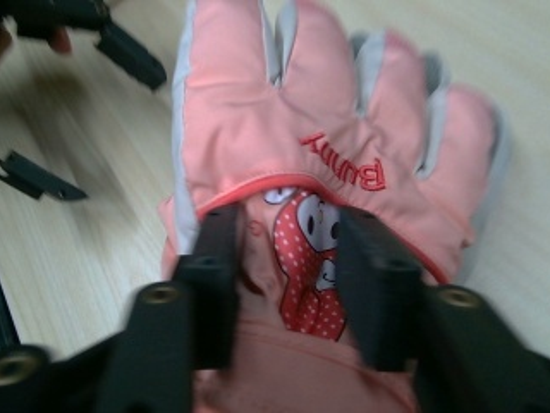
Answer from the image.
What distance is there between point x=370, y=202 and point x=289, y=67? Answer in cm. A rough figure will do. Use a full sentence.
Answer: Taking depth into account, point x=370, y=202 and point x=289, y=67 are 6 centimeters apart.
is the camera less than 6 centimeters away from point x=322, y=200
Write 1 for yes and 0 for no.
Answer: 0
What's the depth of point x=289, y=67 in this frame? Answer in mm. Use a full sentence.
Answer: Along the camera's viewing axis, point x=289, y=67 is 143 millimeters out.
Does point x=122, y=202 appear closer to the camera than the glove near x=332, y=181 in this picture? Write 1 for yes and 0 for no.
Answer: 0
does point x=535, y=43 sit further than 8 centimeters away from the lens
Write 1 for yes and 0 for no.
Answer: 1
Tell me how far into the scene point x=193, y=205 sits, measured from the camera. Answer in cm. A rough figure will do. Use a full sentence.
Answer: The estimated depth of point x=193, y=205 from the camera is 12 centimeters.
